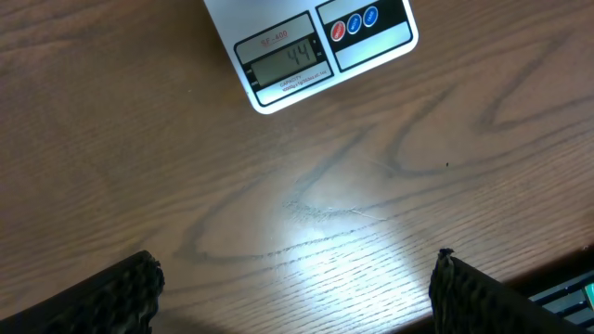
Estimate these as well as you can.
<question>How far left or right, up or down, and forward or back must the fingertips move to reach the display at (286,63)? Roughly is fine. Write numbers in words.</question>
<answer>left ten millimetres / up forty millimetres / forward one hundred ninety-one millimetres</answer>
